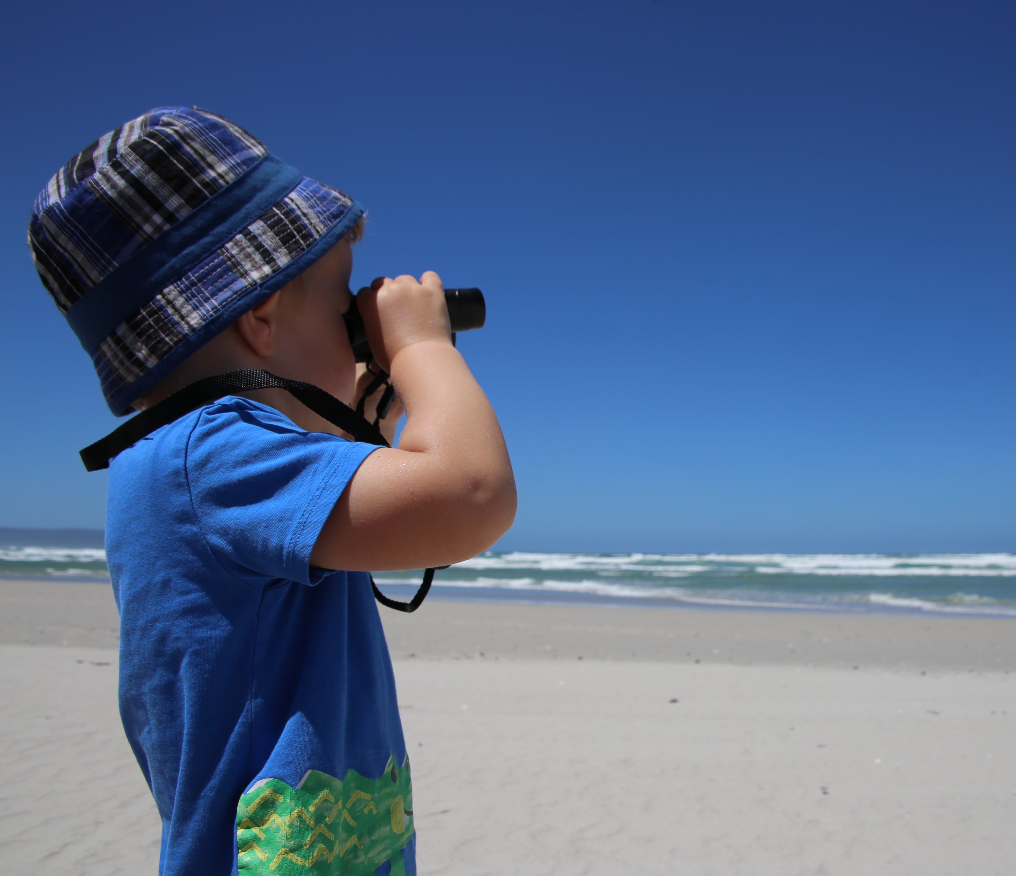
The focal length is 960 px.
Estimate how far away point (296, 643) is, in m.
0.573
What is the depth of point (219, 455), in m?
0.526
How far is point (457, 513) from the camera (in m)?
0.531
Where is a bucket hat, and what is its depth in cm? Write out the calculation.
Pixel: (175, 240)
Endpoints: (56, 301), (297, 171)
Size in the image = √((297 - 56)² + (301 - 171)²) = 274 px
Real size ≈ 17.0 cm
Distance from the camera = focal length · real size / size in the image = 960 · 17.0 / 274 = 59.6 cm
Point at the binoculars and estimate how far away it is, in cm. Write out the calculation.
Pixel: (457, 315)
Endpoints: (349, 335), (486, 305)
Size in the image = √((486 - 349)² + (335 - 305)²) = 140 px
Real size ≈ 10.1 cm
Distance from the camera = focal length · real size / size in the image = 960 · 10.1 / 140 = 69.3 cm
